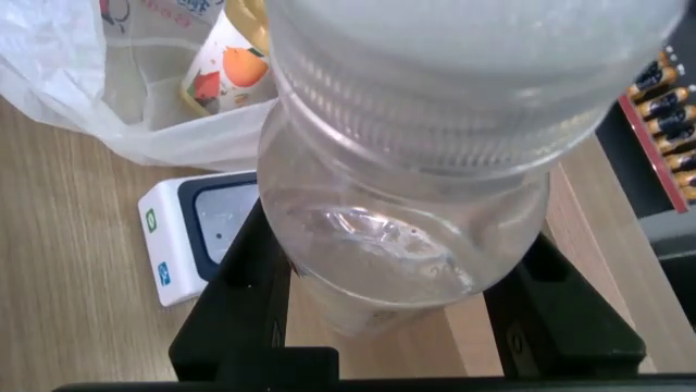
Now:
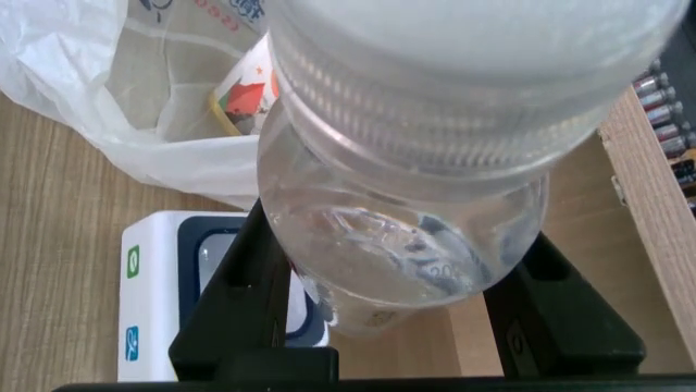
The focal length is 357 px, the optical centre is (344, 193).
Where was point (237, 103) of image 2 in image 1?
[202, 90]
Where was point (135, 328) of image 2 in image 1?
[164, 263]
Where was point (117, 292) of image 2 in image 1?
[145, 243]
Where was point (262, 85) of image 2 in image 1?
[218, 73]
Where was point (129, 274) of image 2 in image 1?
[150, 230]
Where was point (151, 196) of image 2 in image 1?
[152, 174]
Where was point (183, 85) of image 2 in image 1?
[156, 83]
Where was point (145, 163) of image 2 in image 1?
[143, 148]
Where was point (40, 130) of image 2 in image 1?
[59, 138]
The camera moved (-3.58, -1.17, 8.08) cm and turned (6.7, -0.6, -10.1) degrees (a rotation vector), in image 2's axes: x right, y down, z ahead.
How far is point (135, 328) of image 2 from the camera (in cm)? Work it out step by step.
Same point in image 1: (164, 263)
Lens distortion: small
Without the rotation = (164, 263) rotated by (-6.7, 0.6, 10.1) degrees = (151, 273)
Parallax in y = 273 - 328 = -55 px
Pixels from centre = 273 - 193 = 80 px
Depth = (focal length · move down - pixels from centre · move ahead) / parallax = (357 · (-1.17) - 80 · 8.08) / (-55) = (-417.69 - 646.4) / (-55) = -1064.09 / (-55) = 19.3 cm
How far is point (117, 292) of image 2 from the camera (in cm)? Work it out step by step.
Same point in image 1: (145, 243)
Lens distortion: small
Without the rotation = (145, 243) rotated by (-6.7, 0.6, 10.1) degrees = (137, 250)
Parallax in y = 250 - 292 = -42 px
Pixels from centre = 250 - 193 = 57 px
Depth = (focal length · move down - pixels from centre · move ahead) / parallax = (357 · (-1.17) - 57 · 8.08) / (-42) = (-417.69 - 460.56) / (-42) = -878.25 / (-42) = 20.9 cm
